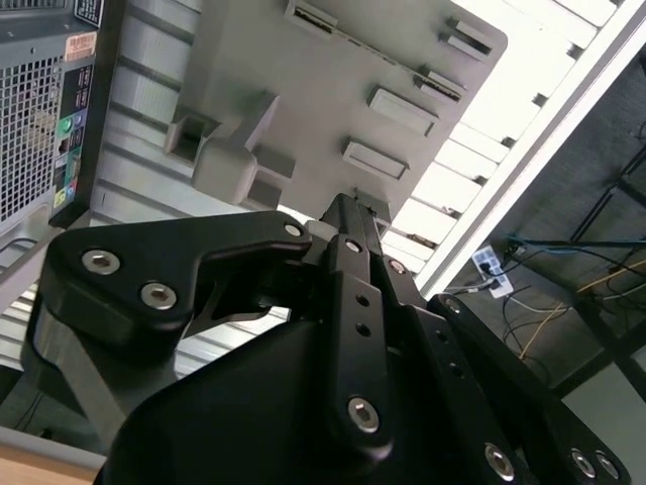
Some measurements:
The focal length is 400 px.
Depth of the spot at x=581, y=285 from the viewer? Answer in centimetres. 138.9 cm
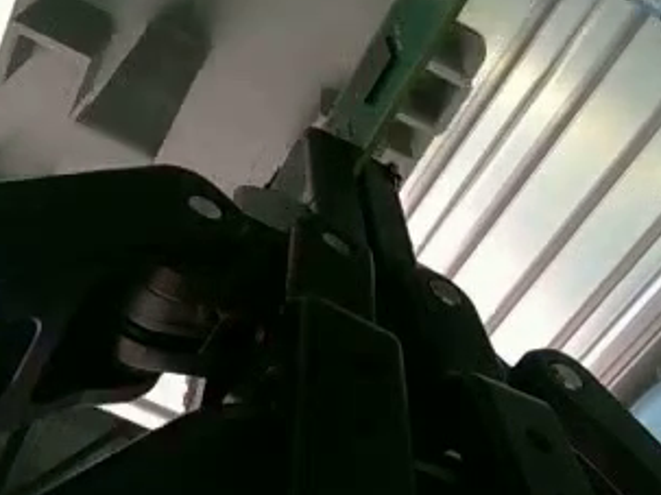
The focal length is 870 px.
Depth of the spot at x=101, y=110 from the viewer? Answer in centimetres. 29.3 cm
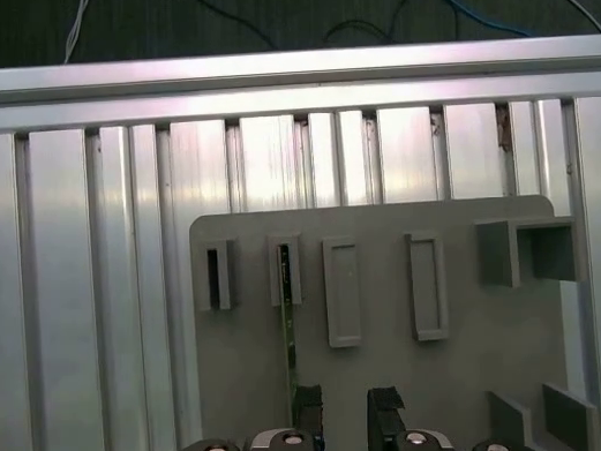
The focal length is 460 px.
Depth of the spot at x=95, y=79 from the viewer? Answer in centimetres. 26.5 cm
